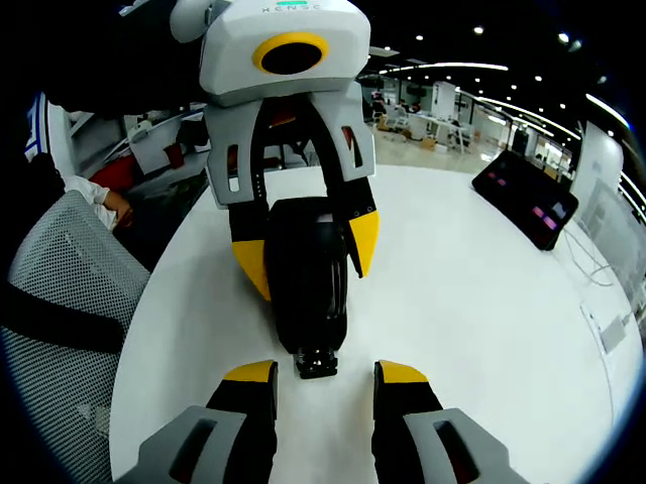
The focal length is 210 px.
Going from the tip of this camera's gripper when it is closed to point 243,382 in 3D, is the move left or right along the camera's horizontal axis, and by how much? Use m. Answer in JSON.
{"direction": "left", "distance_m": 0.040}

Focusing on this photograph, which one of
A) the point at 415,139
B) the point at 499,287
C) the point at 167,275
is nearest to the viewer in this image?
the point at 499,287

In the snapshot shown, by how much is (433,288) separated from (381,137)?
3939mm

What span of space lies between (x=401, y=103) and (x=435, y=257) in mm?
5300

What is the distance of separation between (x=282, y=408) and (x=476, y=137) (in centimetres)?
554.6

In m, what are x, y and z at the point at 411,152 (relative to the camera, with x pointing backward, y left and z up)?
(-2.734, -1.301, 1.561)

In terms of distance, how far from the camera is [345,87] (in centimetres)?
9.1

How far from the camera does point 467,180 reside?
1.274 ft

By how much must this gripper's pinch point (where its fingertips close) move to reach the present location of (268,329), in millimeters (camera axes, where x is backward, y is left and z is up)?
(-34, 48, 5)

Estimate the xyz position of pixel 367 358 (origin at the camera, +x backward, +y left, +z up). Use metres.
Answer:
(-0.137, -0.031, -0.071)

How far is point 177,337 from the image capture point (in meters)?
0.148

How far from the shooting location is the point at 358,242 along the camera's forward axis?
0.458ft

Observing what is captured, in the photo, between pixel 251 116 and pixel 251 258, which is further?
pixel 251 258

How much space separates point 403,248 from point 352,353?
0.126 m

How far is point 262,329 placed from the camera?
0.159m

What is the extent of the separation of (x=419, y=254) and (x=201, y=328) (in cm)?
22.2

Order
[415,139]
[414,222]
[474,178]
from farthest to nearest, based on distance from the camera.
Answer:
[415,139], [474,178], [414,222]

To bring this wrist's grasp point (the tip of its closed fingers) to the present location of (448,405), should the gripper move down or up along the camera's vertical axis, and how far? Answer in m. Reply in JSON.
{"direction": "down", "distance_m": 0.040}

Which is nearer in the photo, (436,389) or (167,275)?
(436,389)

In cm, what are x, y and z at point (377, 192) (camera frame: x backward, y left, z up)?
(-31.9, -8.3, 10.3)

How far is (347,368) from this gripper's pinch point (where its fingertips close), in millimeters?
21

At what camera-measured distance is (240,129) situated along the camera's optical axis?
0.097 meters

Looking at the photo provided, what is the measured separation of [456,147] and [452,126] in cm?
41.0

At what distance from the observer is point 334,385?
12.4cm

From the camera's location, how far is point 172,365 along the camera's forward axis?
0.127 m

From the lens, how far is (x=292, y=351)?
0.424 feet
